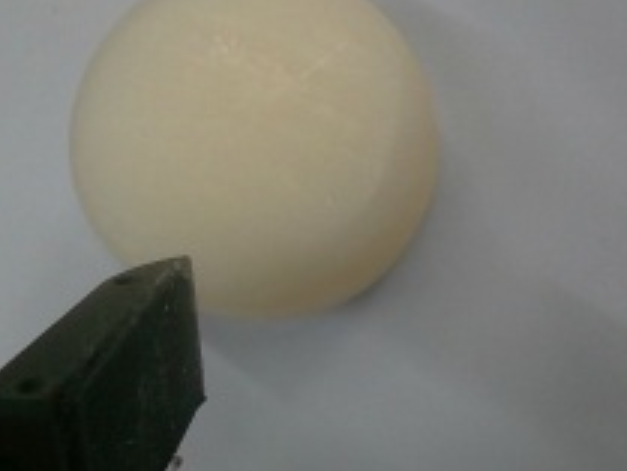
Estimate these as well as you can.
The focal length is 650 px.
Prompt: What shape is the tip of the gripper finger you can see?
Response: It tapers to a pointed, wedge-like tip.

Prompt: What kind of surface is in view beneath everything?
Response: A plain, pale grey surface

Prompt: Need depth of the point at [256, 133] from the camera. Use inches.
Response: I'd estimate 4.3 inches.

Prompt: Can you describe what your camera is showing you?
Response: A smooth, cream-coloured round object lies on a plain pale grey surface, with a dark gripper finger reaching in from the lower left.

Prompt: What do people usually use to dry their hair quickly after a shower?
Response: A hair dryer

